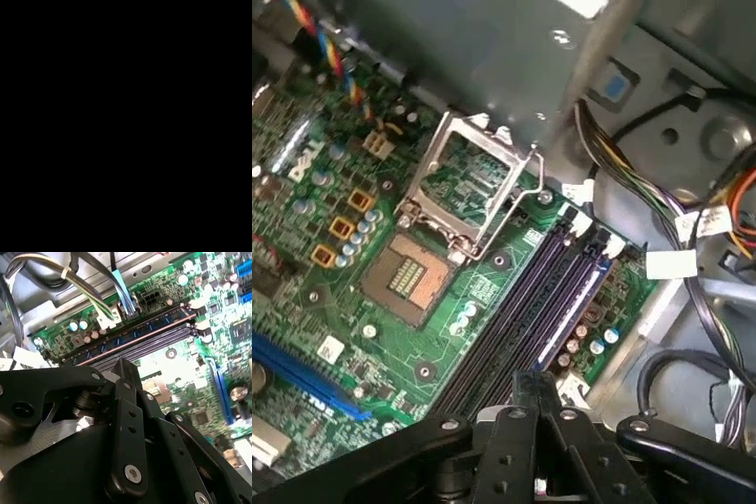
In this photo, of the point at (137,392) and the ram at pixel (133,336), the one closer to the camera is the point at (137,392).
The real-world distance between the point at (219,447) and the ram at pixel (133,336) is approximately 0.20 meters.
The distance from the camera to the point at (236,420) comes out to 0.27 meters.
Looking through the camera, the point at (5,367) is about 0.19 meters away.
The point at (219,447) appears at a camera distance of 0.29 meters.
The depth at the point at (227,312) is 0.21 meters.
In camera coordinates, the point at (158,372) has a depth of 0.24 meters.
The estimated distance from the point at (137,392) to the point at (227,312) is 0.14 meters.
